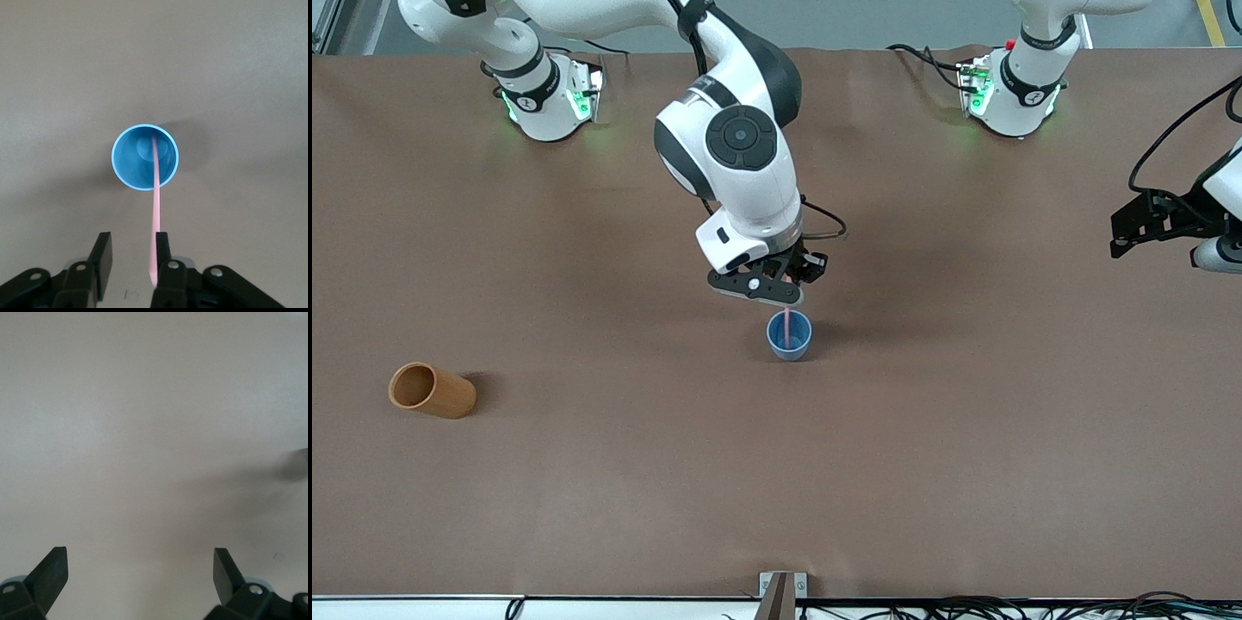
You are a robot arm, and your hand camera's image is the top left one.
The spot at pixel 54,213 appears at a camera distance of 0.421m.
The distance of the spot at pixel 218,220 from the spot at pixel 209,167 is about 0.088m.
Straight-line distance, the spot at pixel 58,10 to the spot at pixel 111,288: 0.465m.
The distance between the lens and the spot at pixel 209,167 is 0.389m.
The camera sees the spot at pixel 218,220 at a depth of 0.400m.
Judging by eye, the spot at pixel 52,24 is 0.374m from the camera.
In this photo, of the spot at pixel 111,288 and the spot at pixel 240,70, the more distant one is the spot at pixel 111,288.
The distance separating the spot at pixel 54,213 and the spot at pixel 240,70 is roughly 0.375m.
